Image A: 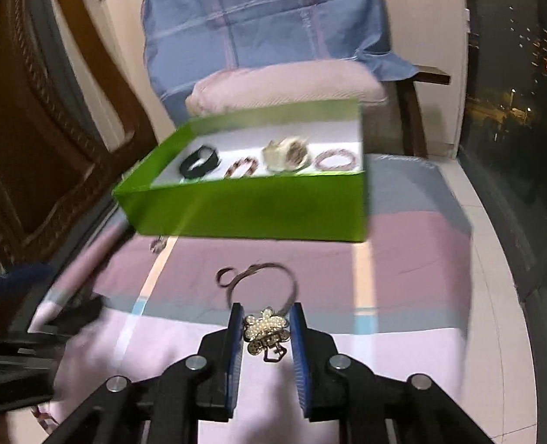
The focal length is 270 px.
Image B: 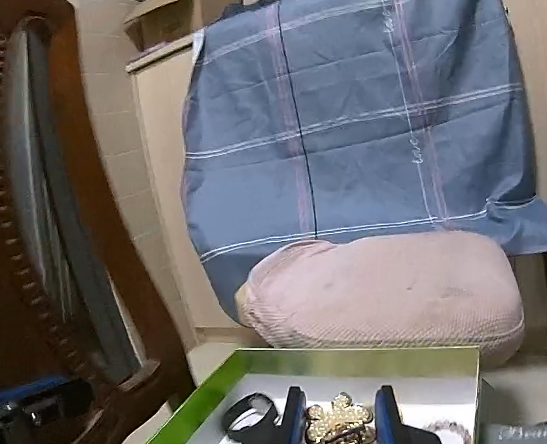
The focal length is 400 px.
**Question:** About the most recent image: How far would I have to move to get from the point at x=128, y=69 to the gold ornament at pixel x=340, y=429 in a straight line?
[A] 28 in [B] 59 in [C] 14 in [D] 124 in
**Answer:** [B] 59 in

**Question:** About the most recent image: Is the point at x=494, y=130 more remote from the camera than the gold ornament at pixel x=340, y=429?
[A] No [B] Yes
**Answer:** [B] Yes

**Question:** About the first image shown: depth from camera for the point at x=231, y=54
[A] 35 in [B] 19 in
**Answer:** [A] 35 in

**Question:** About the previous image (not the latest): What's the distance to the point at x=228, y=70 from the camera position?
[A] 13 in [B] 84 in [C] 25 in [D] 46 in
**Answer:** [C] 25 in

